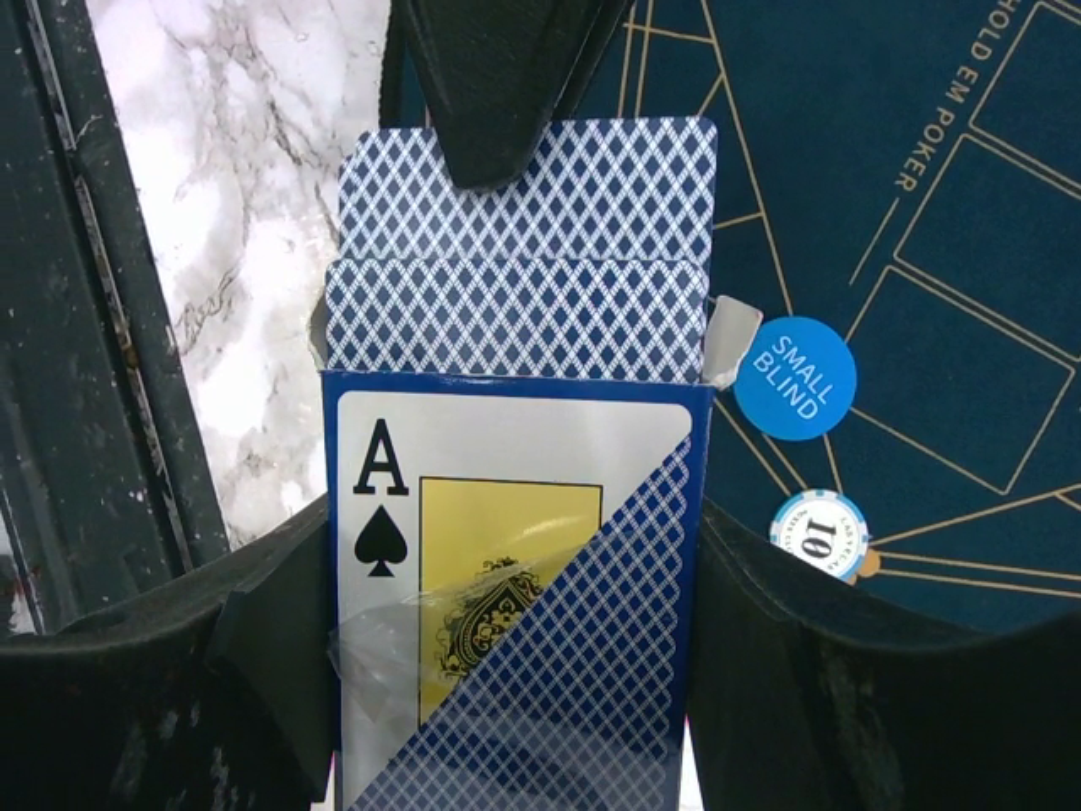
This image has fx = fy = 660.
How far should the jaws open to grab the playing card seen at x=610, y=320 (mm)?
19 millimeters or so.

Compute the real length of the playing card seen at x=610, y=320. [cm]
Probably 6.2 centimeters.

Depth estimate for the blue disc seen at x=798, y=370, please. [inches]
The depth is 10.5 inches.

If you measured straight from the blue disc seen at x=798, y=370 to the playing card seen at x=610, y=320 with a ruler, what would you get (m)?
approx 0.183 meters

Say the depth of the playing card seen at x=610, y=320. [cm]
The camera is 10.8 centimeters from the playing card seen at x=610, y=320.

